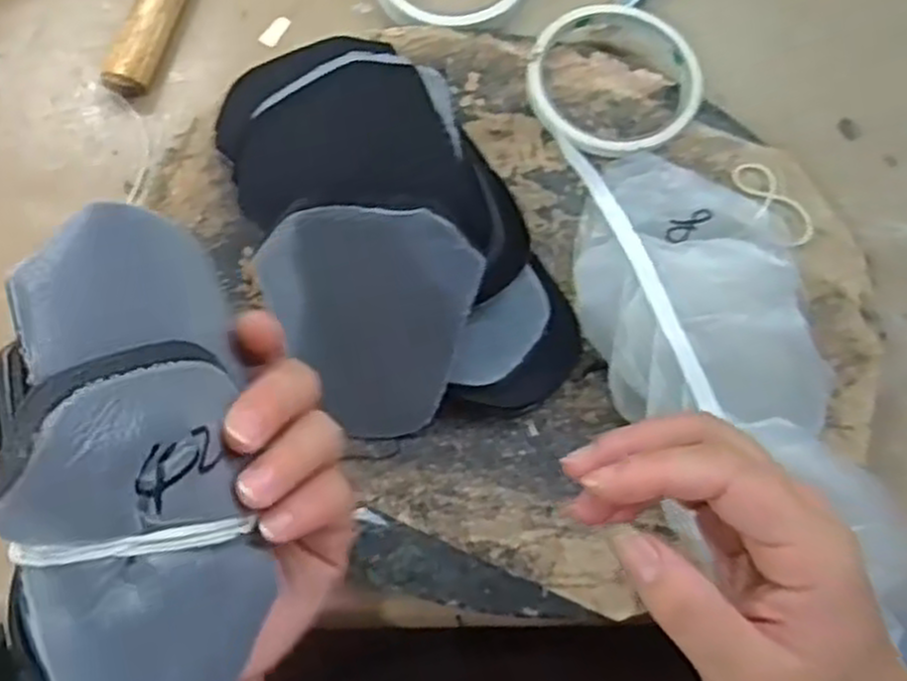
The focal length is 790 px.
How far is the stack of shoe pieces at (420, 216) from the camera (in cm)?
36.3
